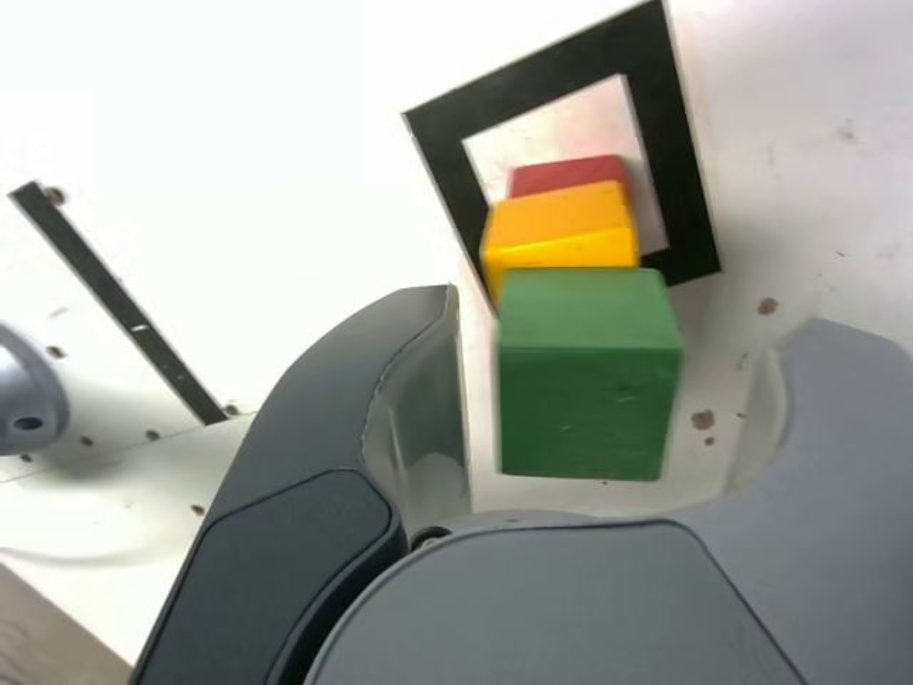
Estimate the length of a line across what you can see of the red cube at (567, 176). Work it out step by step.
Actual size ≈ 4.2 cm
Endpoints: (511, 175), (625, 179)
Size in the image = √((625 − 511)² + (179 − 175)²) = 114 px
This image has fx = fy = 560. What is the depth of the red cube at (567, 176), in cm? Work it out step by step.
Depth = focal length × actual size ÷ size in the image = 560 × 4.2 ÷ 114 = 20.6 cm
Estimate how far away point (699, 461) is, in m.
0.285
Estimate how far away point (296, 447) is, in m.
0.079
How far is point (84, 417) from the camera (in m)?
0.338
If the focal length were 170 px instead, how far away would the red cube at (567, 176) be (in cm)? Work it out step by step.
Depth = focal length × actual size ÷ size in the image = 170 × 4.2 ÷ 114 = 6.3 cm
